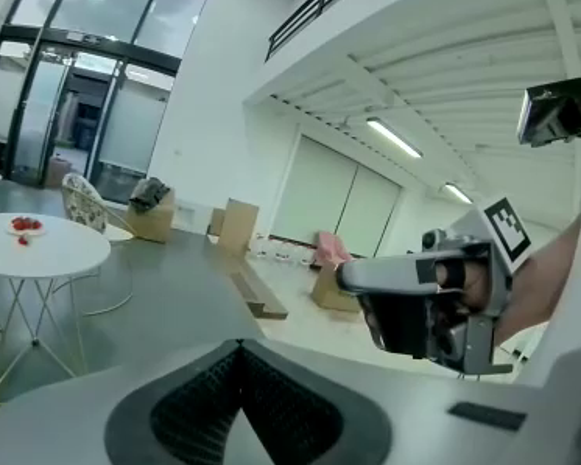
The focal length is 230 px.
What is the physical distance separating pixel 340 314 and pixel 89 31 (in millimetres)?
6099

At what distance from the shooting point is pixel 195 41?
2.961 meters

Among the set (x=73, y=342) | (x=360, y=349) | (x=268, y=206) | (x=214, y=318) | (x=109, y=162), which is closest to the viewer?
(x=73, y=342)

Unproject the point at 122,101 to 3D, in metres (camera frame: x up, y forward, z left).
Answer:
(2.213, 2.916, 2.669)

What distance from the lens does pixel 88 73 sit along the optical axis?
2.512 meters

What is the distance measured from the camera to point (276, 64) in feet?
8.774

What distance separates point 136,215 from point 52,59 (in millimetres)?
3317

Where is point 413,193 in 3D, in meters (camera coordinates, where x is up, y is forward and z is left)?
(1.043, 6.404, -3.427)

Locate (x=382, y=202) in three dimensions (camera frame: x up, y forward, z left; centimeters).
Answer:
(74.6, 610.6, -238.4)

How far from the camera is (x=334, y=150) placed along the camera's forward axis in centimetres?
491.1

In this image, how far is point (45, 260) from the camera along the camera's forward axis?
0.394m

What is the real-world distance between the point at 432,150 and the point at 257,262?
11.570 feet

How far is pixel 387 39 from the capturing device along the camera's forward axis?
1.730m

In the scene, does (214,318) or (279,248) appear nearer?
(214,318)

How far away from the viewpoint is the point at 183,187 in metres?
3.548

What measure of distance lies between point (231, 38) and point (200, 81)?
980mm

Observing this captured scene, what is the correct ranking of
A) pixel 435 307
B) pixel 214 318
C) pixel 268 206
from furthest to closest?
pixel 268 206
pixel 214 318
pixel 435 307

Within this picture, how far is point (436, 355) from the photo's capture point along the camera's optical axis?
0.219 meters

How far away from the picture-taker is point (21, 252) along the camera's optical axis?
0.355 metres

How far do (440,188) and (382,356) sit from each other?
5.014 m

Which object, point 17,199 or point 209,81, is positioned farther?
point 209,81

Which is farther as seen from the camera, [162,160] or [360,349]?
[162,160]

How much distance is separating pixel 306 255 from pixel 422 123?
3208 millimetres
